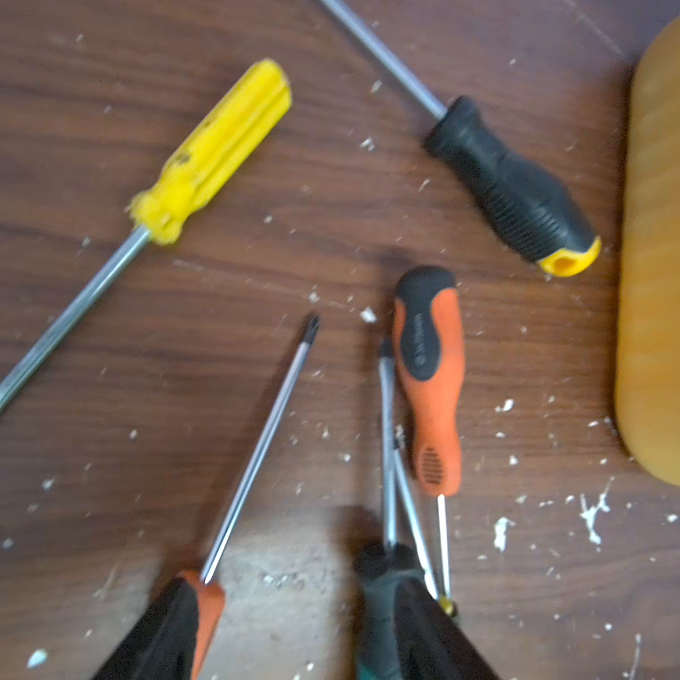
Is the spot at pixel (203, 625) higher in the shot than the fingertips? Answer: No
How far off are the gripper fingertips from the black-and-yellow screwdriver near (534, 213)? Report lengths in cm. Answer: 16.2 cm
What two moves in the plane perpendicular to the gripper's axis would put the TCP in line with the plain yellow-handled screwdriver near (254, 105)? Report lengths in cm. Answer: Left by 1.3 cm and up by 10.4 cm
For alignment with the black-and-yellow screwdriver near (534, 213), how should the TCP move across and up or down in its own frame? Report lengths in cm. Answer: Right by 10.1 cm and up by 6.9 cm
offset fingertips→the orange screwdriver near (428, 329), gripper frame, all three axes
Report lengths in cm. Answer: Right by 5.1 cm, up by 3.5 cm and forward by 7.1 cm
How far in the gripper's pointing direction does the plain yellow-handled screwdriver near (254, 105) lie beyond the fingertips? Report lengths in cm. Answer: 9.2 cm
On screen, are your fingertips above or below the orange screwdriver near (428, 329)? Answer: Below
